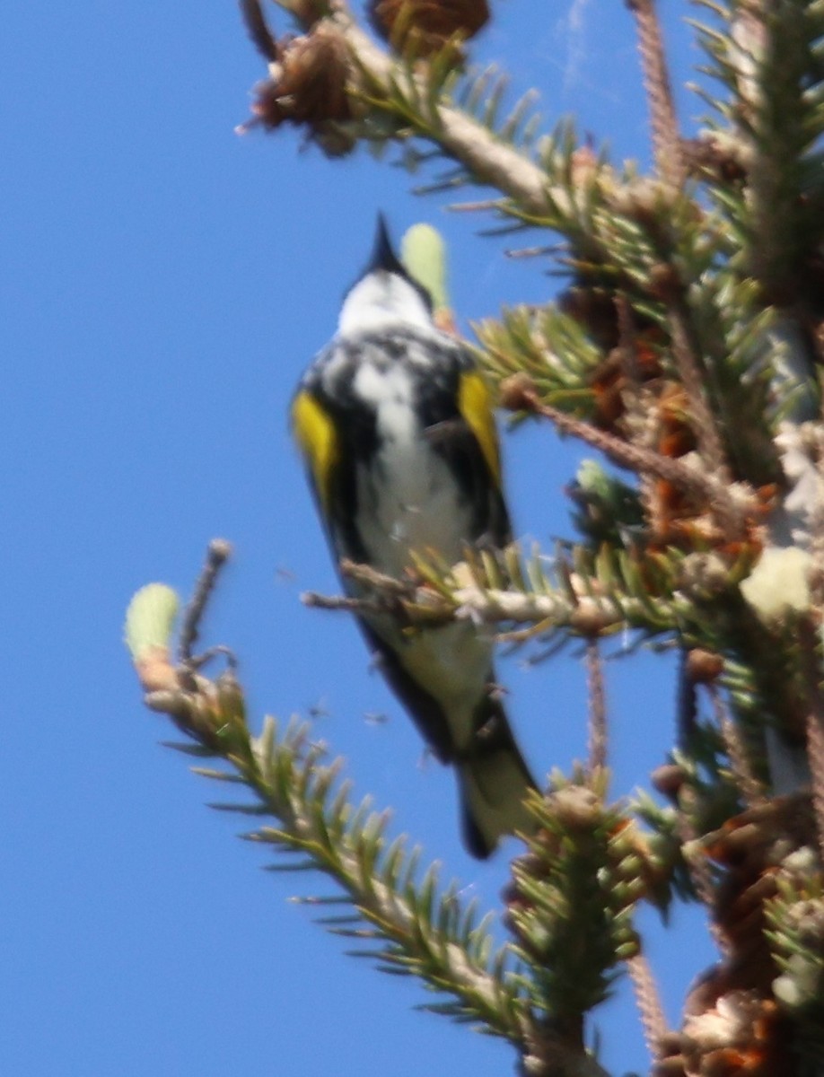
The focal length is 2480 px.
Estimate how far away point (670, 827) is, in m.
0.317
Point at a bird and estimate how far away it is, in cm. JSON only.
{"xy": [411, 503], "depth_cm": 48.3}
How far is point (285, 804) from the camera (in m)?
0.307
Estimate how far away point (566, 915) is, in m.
0.297
